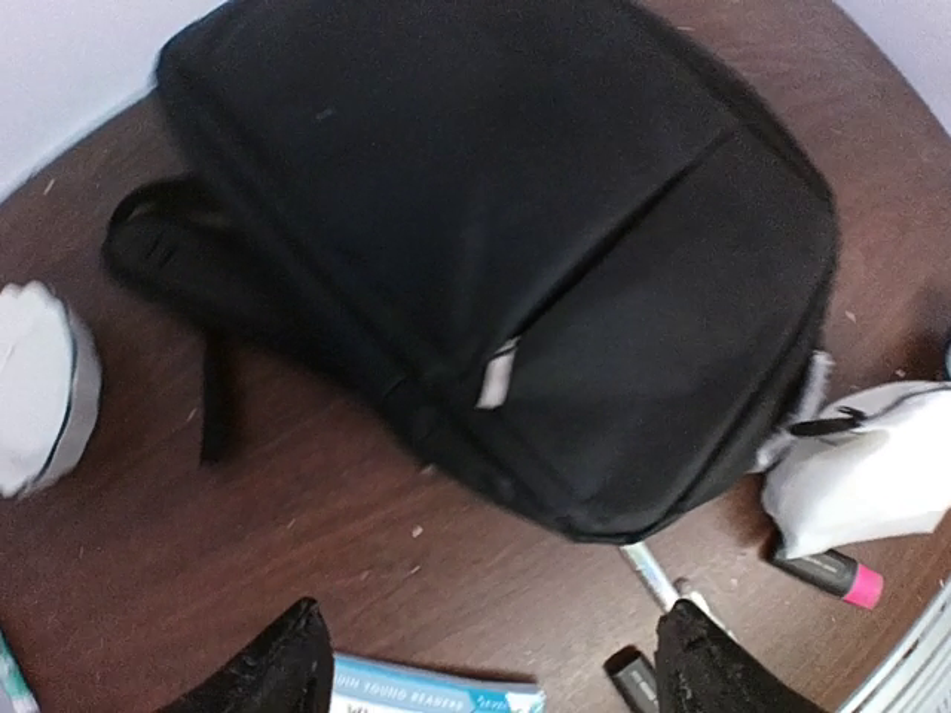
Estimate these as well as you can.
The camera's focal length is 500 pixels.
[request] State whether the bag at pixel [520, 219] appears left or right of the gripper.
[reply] Easy: right.
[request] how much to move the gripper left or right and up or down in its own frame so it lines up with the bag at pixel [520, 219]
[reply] You'd move 0.013 m right and 0.056 m up.
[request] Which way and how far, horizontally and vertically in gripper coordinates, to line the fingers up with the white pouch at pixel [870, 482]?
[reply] It's 0.203 m right and 0.054 m down.
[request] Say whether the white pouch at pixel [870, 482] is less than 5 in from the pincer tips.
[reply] No.
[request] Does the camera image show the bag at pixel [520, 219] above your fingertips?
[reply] Yes.
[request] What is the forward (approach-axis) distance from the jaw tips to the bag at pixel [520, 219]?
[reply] 0.191 m.
